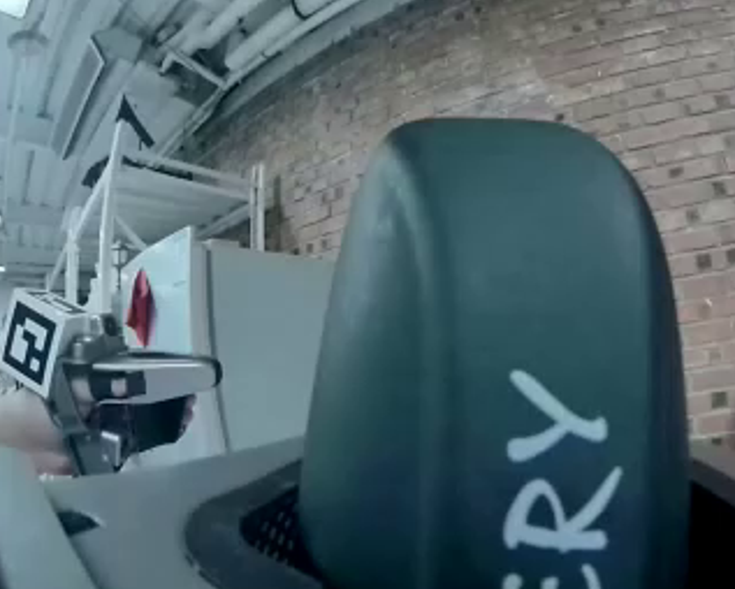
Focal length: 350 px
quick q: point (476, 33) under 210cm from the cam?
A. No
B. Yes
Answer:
B
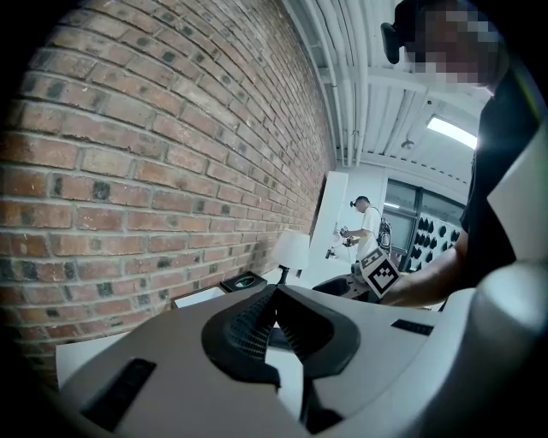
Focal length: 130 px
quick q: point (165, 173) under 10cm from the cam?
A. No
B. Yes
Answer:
A
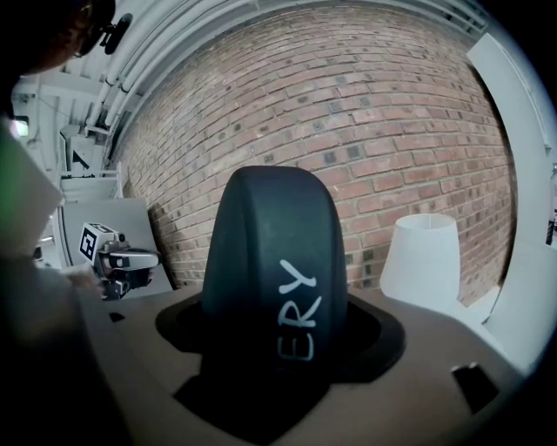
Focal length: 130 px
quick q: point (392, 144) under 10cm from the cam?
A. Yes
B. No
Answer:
B
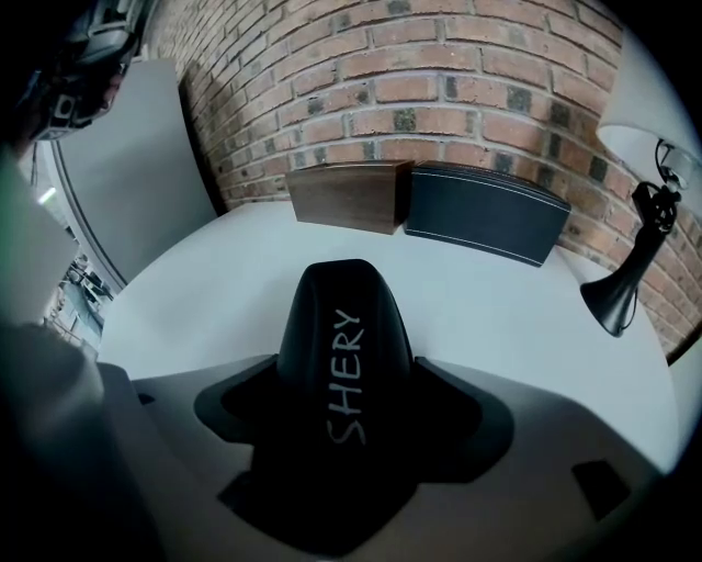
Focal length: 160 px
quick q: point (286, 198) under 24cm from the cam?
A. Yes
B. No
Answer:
B
